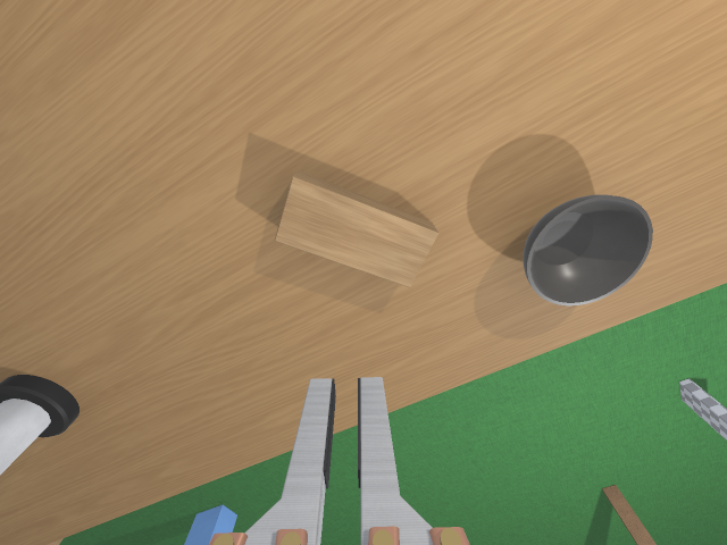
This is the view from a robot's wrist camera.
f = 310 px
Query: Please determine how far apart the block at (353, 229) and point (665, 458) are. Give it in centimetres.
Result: ~251.4 cm
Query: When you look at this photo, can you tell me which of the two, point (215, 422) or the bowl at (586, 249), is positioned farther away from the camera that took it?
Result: The more distant is point (215, 422).
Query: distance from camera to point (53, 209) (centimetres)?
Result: Maybe 28.1 cm.
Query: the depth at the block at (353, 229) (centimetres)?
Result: 26.1 cm.
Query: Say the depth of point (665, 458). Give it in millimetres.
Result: I'd say 1761 mm.
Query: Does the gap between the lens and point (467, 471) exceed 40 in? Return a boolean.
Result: true
